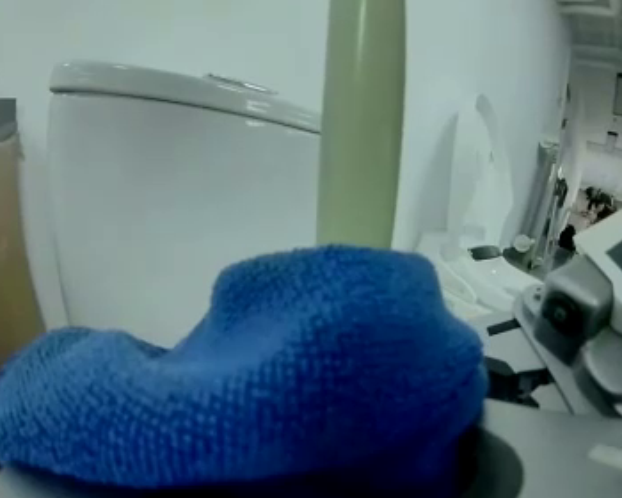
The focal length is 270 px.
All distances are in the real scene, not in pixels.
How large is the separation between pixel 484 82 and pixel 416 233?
2.420 ft

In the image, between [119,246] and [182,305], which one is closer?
[119,246]

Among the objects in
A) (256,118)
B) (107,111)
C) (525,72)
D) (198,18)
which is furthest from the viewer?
(525,72)

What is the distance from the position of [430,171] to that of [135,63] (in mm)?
868

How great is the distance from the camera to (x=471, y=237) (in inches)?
35.47

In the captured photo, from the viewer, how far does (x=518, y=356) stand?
97mm

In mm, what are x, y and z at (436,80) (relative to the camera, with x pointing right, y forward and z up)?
(397, 722, 537)

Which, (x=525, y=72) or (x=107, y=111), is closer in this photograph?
(x=107, y=111)

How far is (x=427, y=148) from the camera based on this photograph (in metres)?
0.803

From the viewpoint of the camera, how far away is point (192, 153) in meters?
0.238

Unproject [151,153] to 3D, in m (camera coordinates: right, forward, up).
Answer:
(-0.145, 0.217, 0.086)

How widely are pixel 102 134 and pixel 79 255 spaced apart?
0.112m

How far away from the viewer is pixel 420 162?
0.807m

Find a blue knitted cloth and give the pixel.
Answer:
[265, 363]

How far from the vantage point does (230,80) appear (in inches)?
10.63

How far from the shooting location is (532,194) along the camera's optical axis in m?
1.925

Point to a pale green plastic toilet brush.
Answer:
[359,40]

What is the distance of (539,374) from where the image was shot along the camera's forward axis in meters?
0.088

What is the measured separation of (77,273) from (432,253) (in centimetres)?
86.6
